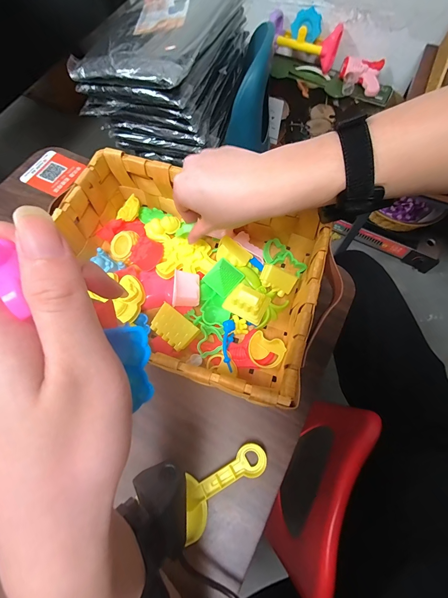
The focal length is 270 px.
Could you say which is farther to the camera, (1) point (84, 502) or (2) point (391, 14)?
(2) point (391, 14)

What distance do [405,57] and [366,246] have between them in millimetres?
644

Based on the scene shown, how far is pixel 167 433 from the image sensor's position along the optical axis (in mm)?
320

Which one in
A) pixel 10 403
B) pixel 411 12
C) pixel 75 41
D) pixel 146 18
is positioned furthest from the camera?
pixel 75 41

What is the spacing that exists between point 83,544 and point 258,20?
146.6cm

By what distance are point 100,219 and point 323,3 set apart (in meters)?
1.129

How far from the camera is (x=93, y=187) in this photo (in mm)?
357

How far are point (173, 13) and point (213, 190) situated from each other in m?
0.858

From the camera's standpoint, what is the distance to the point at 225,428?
1.056 ft

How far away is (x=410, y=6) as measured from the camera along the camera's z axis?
83.9 centimetres

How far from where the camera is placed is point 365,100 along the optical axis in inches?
37.84

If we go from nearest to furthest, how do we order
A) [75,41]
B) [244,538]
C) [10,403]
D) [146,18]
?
[10,403], [244,538], [146,18], [75,41]

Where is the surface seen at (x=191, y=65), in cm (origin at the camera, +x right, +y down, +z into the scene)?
(-8.1, -58.3, 68.2)

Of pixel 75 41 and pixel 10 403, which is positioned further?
pixel 75 41

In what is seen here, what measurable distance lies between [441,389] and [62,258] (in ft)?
2.035

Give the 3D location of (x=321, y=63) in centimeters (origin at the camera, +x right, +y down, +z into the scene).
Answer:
(34.7, -84.0, 97.2)

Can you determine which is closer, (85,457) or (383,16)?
(85,457)

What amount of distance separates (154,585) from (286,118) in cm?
139.2

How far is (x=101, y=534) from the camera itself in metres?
0.110

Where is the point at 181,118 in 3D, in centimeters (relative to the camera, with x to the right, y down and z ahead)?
(-11.2, -47.6, 71.7)

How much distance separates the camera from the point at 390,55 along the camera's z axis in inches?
37.43

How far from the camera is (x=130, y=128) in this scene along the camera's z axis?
2.675ft

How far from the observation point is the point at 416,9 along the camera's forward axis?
838mm
